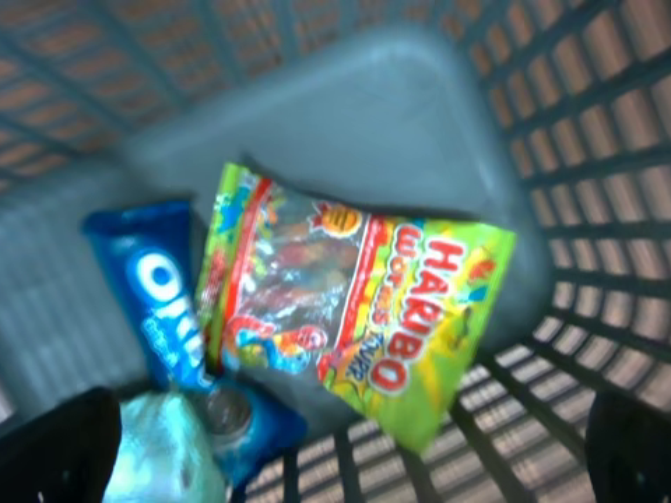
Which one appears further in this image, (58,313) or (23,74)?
(58,313)

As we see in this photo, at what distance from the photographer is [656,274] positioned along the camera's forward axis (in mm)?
217

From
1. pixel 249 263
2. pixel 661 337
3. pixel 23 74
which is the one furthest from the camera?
pixel 249 263

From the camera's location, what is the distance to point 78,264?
0.300 m

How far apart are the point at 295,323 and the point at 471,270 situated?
11.3 centimetres

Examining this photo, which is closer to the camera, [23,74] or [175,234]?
[23,74]

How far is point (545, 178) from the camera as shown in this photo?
10.63 inches

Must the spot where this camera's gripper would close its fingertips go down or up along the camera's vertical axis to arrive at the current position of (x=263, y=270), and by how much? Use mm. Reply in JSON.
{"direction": "up", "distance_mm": 22}

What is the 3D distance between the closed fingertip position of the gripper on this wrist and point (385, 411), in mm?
194

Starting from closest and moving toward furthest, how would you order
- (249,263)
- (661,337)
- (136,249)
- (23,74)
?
(23,74), (661,337), (136,249), (249,263)

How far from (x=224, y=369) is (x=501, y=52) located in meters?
0.252

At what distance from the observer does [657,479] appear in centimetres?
6.7

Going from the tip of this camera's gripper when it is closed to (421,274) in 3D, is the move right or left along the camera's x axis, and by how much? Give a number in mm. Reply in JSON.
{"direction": "right", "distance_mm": 51}

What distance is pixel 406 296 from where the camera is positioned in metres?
0.277

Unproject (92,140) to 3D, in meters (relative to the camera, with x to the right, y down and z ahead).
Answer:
(-0.143, -0.066, 0.271)

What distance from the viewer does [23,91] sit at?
0.204 m

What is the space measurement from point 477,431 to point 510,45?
0.692ft

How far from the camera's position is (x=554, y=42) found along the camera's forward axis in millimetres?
215

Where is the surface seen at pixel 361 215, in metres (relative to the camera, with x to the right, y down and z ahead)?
(0.016, -0.022, 0.281)

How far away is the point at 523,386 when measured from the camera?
0.259m

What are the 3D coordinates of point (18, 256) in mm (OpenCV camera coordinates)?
(-206, 3, 298)

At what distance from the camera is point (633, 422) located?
0.247 feet

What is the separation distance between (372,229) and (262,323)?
9.1 cm

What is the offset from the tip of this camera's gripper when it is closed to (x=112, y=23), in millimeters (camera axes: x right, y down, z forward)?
(-93, -127, 91)

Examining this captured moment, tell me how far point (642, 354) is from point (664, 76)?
0.132m

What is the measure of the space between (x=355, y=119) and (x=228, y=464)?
0.754 feet

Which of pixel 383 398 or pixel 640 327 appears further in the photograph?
pixel 383 398
